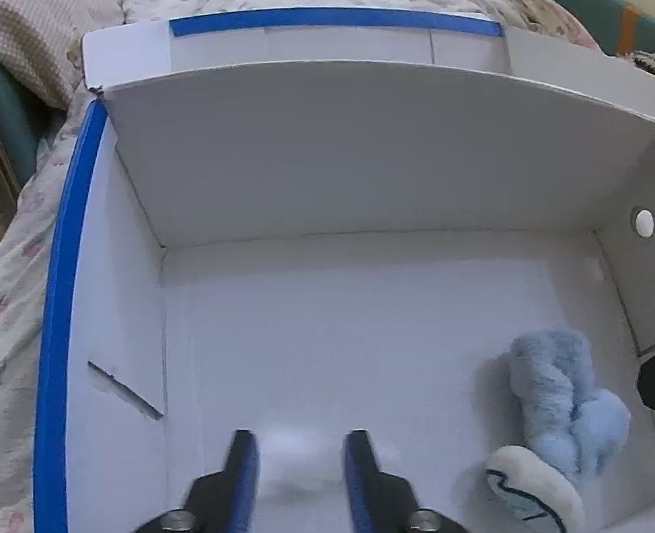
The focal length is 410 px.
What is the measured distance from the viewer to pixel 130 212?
186 millimetres

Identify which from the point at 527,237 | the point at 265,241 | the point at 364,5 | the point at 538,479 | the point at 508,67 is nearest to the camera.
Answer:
the point at 538,479

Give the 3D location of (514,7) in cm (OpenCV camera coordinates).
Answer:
(47.0, -67.2, 82.0)

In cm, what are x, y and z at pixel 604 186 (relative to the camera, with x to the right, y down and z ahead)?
(19.7, -6.5, 24.5)

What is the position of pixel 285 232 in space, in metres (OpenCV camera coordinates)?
(-0.026, -0.021, 0.255)

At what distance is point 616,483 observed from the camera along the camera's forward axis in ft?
0.627

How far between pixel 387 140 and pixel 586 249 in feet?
0.641

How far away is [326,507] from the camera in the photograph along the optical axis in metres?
0.180

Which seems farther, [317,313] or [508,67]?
[508,67]

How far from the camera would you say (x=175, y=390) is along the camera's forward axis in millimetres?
206

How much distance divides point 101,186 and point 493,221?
238 mm

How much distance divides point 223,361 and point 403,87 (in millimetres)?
167

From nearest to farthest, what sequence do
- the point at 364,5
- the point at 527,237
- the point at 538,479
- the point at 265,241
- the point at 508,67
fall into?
the point at 538,479 < the point at 265,241 < the point at 527,237 < the point at 508,67 < the point at 364,5

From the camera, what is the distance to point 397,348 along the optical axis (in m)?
0.228

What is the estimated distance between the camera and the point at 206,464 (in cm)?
18.7

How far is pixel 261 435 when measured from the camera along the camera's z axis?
197 millimetres

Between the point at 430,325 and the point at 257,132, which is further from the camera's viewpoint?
the point at 430,325

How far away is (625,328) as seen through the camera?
0.818ft

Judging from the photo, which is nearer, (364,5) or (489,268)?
(489,268)

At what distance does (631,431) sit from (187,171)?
1.044 feet

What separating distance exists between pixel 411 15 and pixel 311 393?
1.225 ft

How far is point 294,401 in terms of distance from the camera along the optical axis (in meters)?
0.208

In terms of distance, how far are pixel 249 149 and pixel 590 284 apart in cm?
25.2
